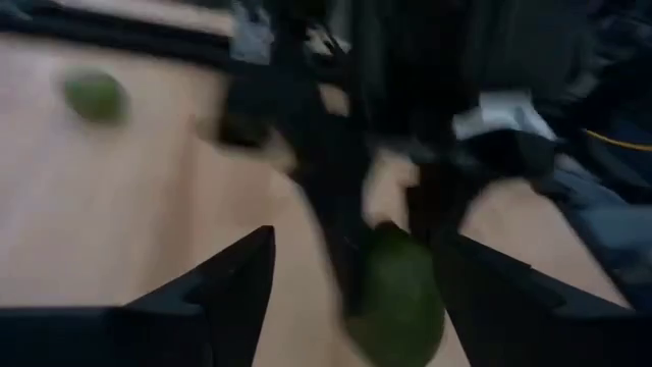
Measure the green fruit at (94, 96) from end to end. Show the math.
True size ~ 4.9 cm
Edges: (94, 70), (94, 120)
Apparent size = 120 - 70 = 50 px
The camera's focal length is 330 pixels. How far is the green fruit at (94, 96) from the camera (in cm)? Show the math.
Depth = focal length * true size / apparent size = 330 * 4.9 / 50 = 32.3 cm
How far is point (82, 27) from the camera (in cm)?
41.9
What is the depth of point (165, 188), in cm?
30.4
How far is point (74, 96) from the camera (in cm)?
31.6
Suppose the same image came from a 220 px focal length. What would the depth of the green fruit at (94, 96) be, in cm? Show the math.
Depth = focal length * true size / apparent size = 220 * 4.9 / 50 = 21.6 cm
